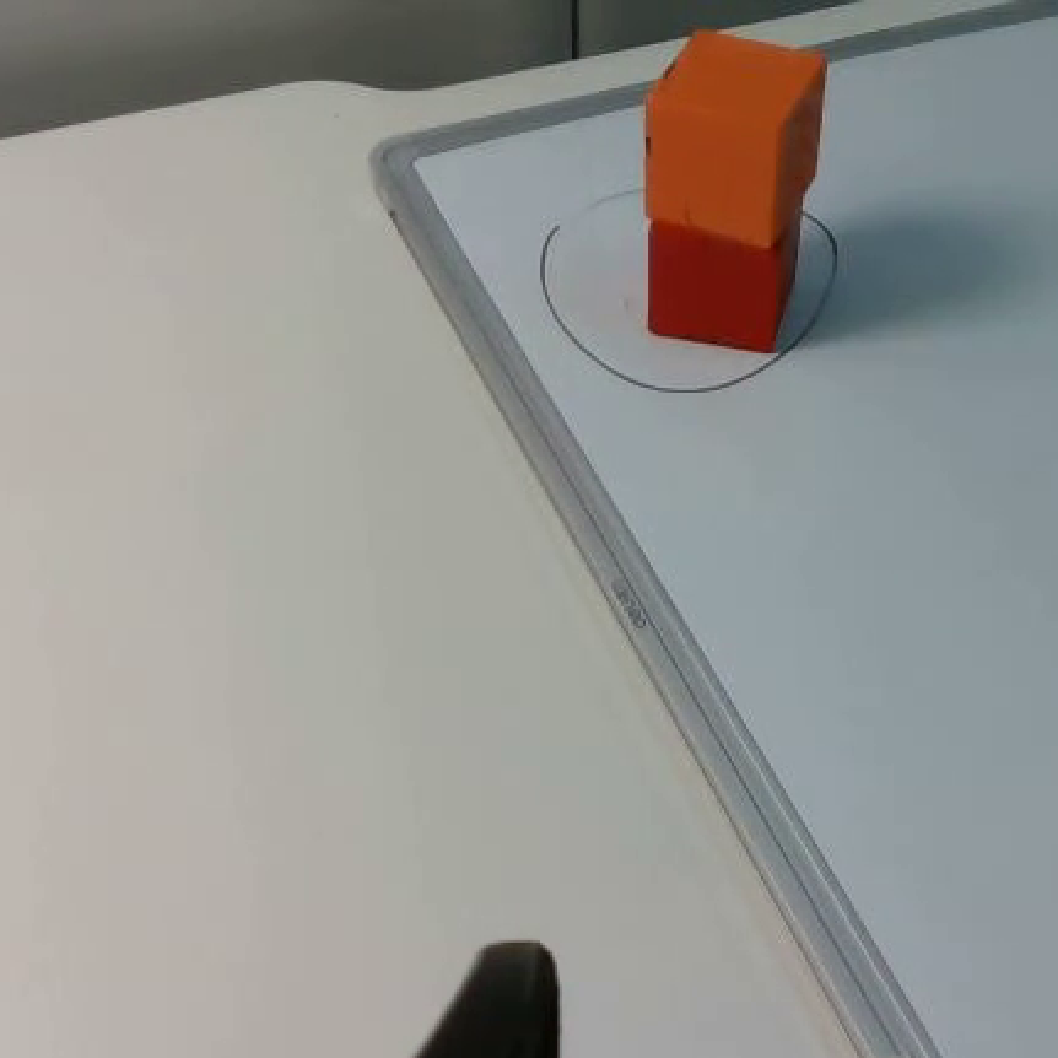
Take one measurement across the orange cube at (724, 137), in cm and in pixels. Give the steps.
True size ≈ 6.4 cm
Edges: (647, 122), (816, 156)
Apparent size = √((816 - 647)² + (156 - 122)²) = 172 px
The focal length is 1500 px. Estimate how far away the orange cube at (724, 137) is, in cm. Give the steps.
Depth = focal length × true size / apparent size = 1500 × 6.4 / 172 = 55.8 cm
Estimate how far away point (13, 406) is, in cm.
57.6
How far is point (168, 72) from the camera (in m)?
0.759
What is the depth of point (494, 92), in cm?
72.5
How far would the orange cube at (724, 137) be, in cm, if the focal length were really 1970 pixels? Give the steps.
Depth = focal length × true size / apparent size = 1970 × 6.4 / 172 = 73.3 cm
